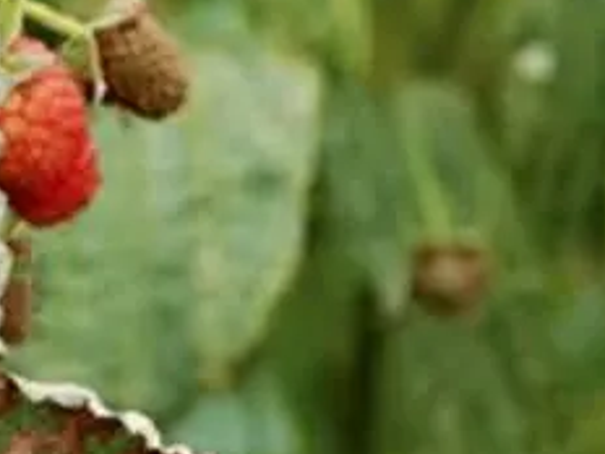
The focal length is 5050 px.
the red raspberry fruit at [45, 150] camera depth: 22.7 in.
